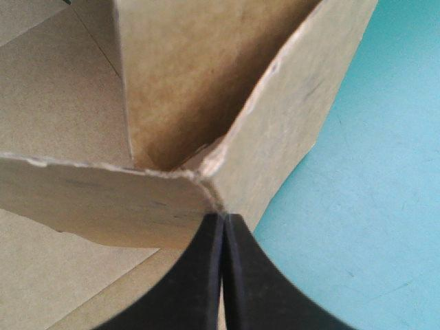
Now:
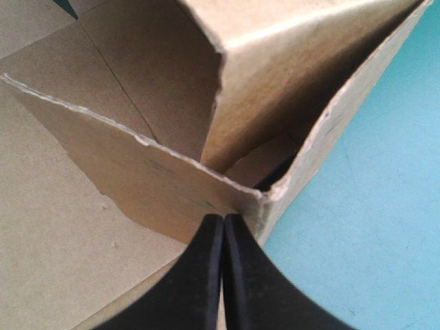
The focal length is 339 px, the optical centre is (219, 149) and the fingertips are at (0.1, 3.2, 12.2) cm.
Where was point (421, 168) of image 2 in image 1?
[415, 127]
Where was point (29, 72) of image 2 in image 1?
[25, 60]
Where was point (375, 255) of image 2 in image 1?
[371, 217]
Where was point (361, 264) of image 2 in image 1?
[358, 227]
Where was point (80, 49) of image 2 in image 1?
[74, 35]
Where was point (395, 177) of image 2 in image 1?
[389, 139]
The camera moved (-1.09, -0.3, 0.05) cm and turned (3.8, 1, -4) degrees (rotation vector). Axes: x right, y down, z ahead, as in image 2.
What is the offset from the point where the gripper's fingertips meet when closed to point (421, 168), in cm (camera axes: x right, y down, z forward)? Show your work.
Match in image 1: (415, 127)
Lens distortion: small
With the camera's turn undone = (415, 127) rotated by (-3.8, -1, 4) degrees = (407, 163)
Shift in x = 407 − 421 = -14 px
Pixels from centre = 407 − 219 = 188 px
Depth = (focal length × move right − pixels from centre × move ahead) ÷ shift = (339 × (-1.09) − 188 × 0.05) ÷ (-14) = (-369.51 − 9.4) ÷ (-14) = -378.91 ÷ (-14) = 27.1 cm
Right of the camera = (x − centre x) × depth ÷ focal length = (421 − 219) × 27.1 ÷ 339 = 16.1 cm
Down from the camera = (y − centre y) × depth ÷ focal length = (168 − 149) × 27.1 ÷ 339 = 1.5 cm
Offset = (right, down, depth) − fingertips = (16.1, 1.5, 27.1) − (0.1, 3.2, 12.2) = (16.0, -1.7, 14.9) cm
Between the fingers? no
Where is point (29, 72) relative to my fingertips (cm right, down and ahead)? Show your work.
Match in image 1: (25, 60)
Lens distortion: small
With the camera's turn undone = (25, 60) rotated by (-3.8, -1, 4) degrees = (26, 70)
Shift in x = 26 − 29 = -3 px, too small to triangulate
Depth ≈ 30.6 cm
Right of the camera ≈ -16.9 cm
Down from the camera ≈ -6.8 cm
Offset = (right, down, depth) − fingertips = (-16.9, -6.8, 30.6) − (0.1, 3.2, 12.2) = (-17.0, -10.0, 18.4) cm
Between the fingers? no
